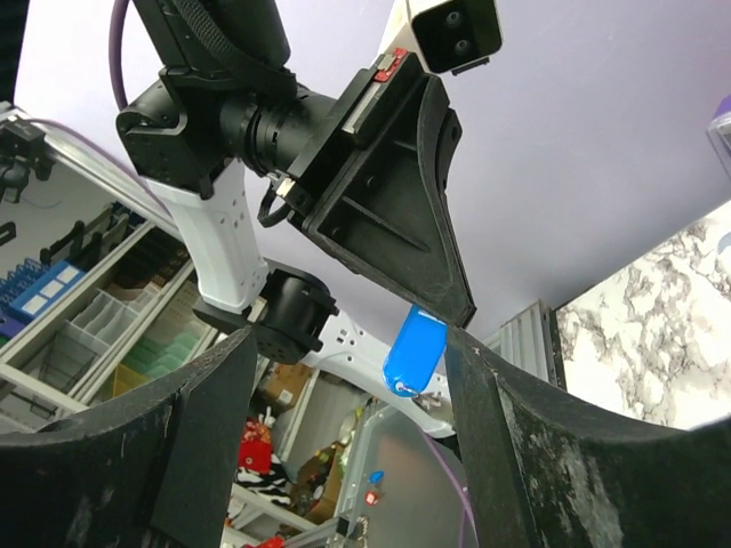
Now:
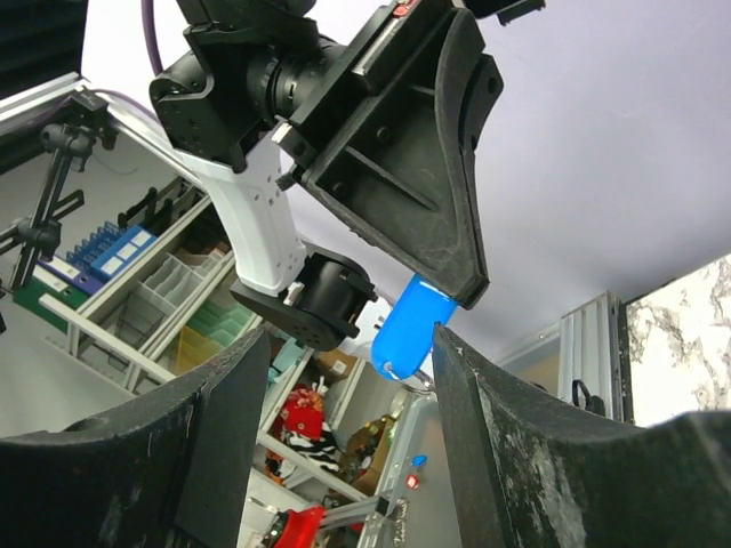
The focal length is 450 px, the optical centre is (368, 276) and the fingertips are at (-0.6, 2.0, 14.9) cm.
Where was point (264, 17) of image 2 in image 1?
[245, 71]
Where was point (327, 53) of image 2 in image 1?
[307, 104]
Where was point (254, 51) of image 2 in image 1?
[230, 94]
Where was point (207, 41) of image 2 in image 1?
[183, 84]
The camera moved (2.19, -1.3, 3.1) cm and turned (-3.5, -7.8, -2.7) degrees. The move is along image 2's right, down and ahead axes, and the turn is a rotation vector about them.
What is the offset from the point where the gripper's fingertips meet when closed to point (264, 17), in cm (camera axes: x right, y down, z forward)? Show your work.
Match in image 1: (245, 71)
Lens distortion: small
With the camera's turn undone = (245, 71) rotated by (3.5, 7.8, 2.7) degrees = (317, 39)
Shift in x = 317 - 264 = 53 px
Pixels from centre = 317 - 368 = -51 px
Depth = (focal length * move right - pixels from centre * move ahead) / shift = (450 * 2.19 - (-51) * 3.1) / 53 = (985.5 - (-158.1)) / 53 = 1143.6 / 53 = 21.6 cm
Right of the camera = (x - centre x) * depth / focal length = (264 - 368) * 21.6 / 450 = -5.0 cm
Down from the camera = (y - centre y) * depth / focal length = (17 - 276) * 21.6 / 450 = -12.4 cm
From the fingertips = (right, down, depth) - fingertips = (-5.0, -12.4, 21.6) - (-0.6, 2.0, 14.9) = (-4.4, -14.4, 6.7) cm
If I closed now, would that point be between the fingertips? no
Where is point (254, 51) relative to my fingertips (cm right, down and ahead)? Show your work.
Match in image 1: (230, 94)
Lens distortion: small
With the camera's turn undone = (230, 94) rotated by (3.5, 7.8, 2.7) degrees = (301, 62)
Shift in x = 301 - 254 = 47 px
Pixels from centre = 301 - 368 = -67 px
Depth = (focal length * move right - pixels from centre * move ahead) / shift = (450 * 2.19 - (-67) * 3.1) / 47 = (985.5 - (-207.7)) / 47 = 1193.2 / 47 = 25.4 cm
Right of the camera ≈ -6.5 cm
Down from the camera ≈ -12.9 cm
From the fingertips = (right, down, depth) - fingertips = (-6.5, -12.9, 25.4) - (-0.6, 2.0, 14.9) = (-5.9, -14.9, 10.5) cm
If I closed now, would that point be between the fingertips? no
